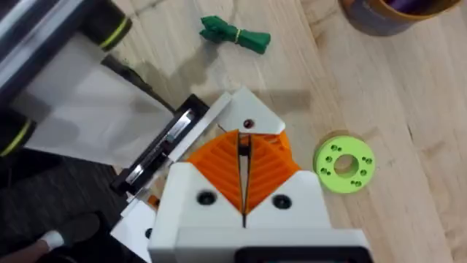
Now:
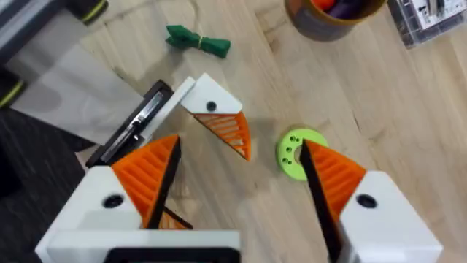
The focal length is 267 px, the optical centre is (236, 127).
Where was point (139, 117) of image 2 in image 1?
[168, 136]
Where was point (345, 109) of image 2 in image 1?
[398, 117]
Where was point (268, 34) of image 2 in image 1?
[315, 27]
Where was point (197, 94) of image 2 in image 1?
[234, 110]
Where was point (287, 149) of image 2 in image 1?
[327, 158]
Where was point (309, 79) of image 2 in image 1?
[359, 81]
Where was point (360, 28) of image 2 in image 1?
[426, 22]
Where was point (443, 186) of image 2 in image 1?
out of view
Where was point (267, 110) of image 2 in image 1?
[307, 114]
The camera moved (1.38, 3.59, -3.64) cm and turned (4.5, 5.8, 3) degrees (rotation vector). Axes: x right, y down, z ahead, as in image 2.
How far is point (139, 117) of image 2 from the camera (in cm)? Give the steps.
In image 1: (168, 136)
Lens distortion: small
Without the rotation = (168, 136) rotated by (-4.5, -5.8, -3) degrees = (139, 162)
Disparity in y = 162 - 117 = 45 px
Pixels from centre = 162 - 127 = 35 px
Depth = (focal length * move down - pixels from centre * move ahead) / disparity = (267 * 3.59 - 35 * (-3.64)) / 45 = (958.53 - (-127.4)) / 45 = 1085.93 / 45 = 24.1 cm
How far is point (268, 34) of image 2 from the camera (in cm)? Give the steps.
In image 1: (315, 27)
Lens distortion: small
Without the rotation = (315, 27) rotated by (-4.5, -5.8, -3) degrees = (280, 49)
Disparity in y = 49 - 34 = 15 px
Pixels from centre = 49 - 127 = -78 px
Depth = (focal length * move down - pixels from centre * move ahead) / disparity = (267 * 3.59 - (-78) * (-3.64)) / 15 = (958.53 - 283.92) / 15 = 674.61 / 15 = 45.0 cm
